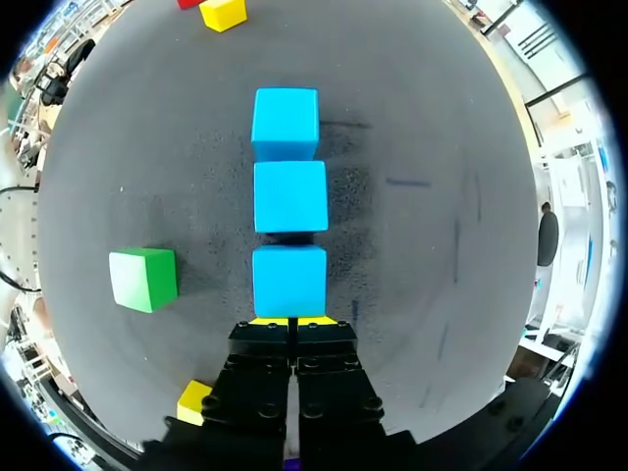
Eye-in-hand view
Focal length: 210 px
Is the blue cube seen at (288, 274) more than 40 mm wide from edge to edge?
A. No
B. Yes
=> A
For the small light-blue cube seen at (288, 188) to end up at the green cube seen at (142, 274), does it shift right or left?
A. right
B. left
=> B
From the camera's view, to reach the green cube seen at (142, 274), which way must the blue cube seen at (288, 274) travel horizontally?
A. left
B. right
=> A
